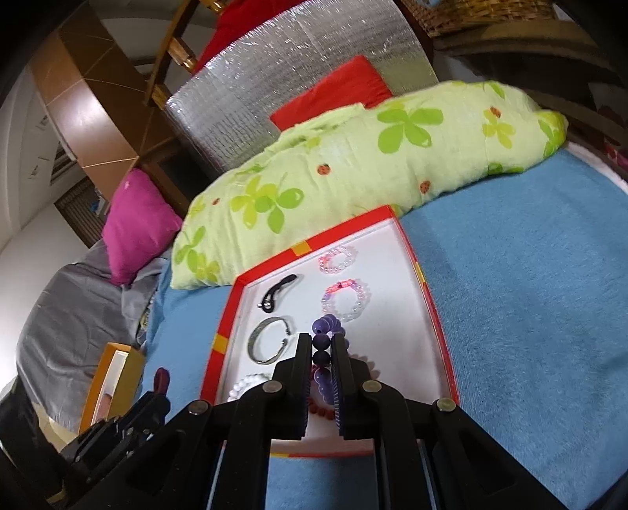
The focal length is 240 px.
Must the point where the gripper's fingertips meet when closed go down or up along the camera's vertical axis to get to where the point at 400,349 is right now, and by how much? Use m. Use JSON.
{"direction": "down", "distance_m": 0.026}

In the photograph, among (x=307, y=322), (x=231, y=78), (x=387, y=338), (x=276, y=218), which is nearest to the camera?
(x=387, y=338)

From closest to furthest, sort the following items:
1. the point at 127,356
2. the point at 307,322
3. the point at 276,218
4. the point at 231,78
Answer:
the point at 307,322, the point at 276,218, the point at 127,356, the point at 231,78

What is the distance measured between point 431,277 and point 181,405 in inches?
15.39

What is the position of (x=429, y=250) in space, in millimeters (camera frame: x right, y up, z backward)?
(124, 30, -247)

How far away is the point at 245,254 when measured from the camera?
0.40m

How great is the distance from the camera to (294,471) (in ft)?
0.52

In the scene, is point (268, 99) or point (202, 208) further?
point (268, 99)

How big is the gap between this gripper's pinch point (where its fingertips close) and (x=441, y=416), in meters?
0.08

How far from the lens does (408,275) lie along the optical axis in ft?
0.77

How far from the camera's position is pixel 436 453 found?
0.05 meters

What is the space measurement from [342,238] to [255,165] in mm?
375

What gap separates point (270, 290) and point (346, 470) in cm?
24.5

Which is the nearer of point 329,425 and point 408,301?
point 329,425

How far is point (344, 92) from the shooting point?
614 millimetres

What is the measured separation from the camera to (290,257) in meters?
0.36

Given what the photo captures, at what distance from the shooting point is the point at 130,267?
0.68 meters

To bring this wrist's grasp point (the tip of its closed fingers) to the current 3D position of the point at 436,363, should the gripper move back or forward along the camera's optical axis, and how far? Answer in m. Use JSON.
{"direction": "forward", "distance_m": 0.036}

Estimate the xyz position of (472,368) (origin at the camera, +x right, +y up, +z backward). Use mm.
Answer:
(118, -71, -148)

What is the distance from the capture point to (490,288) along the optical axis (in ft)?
0.59

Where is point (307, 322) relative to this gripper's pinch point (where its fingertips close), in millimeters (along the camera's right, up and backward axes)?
(-13, -15, -139)

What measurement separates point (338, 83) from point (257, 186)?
0.56m

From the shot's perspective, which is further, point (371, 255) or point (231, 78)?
point (231, 78)

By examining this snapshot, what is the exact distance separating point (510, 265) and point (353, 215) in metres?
0.21

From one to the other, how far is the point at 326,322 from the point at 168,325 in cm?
55.7

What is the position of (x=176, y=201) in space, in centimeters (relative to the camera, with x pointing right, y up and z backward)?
(-56.3, 30.2, -80.7)

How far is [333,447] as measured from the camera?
0.526 feet
